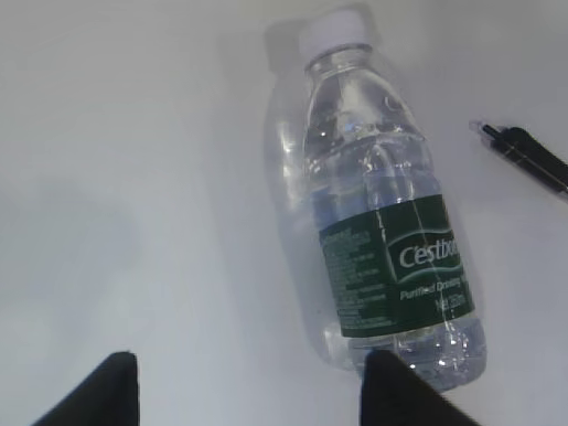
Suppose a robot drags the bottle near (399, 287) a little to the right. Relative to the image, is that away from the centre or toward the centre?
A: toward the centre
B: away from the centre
B: away from the centre
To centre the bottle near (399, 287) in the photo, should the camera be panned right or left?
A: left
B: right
B: right
